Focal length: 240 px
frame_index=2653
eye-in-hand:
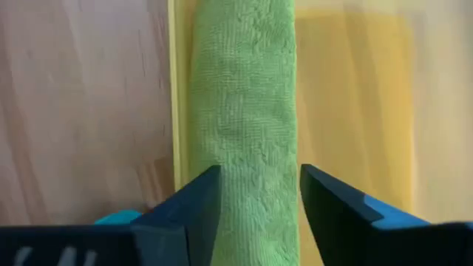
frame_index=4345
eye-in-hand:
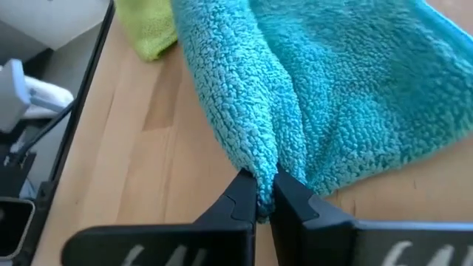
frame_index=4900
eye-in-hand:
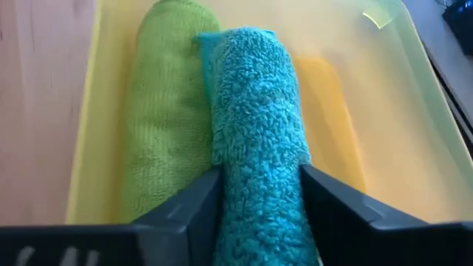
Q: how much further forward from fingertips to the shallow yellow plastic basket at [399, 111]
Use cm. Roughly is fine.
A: 13 centimetres in the pointing direction.
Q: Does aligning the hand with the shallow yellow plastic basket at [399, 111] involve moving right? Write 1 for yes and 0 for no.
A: 1
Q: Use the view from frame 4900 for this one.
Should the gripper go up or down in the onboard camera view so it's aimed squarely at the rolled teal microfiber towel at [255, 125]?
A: Go up.
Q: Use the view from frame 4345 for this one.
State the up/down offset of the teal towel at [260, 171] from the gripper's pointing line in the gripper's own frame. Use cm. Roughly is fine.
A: Target offset 1 centimetre up.
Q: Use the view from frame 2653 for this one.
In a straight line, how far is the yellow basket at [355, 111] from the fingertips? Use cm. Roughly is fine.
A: roughly 11 centimetres
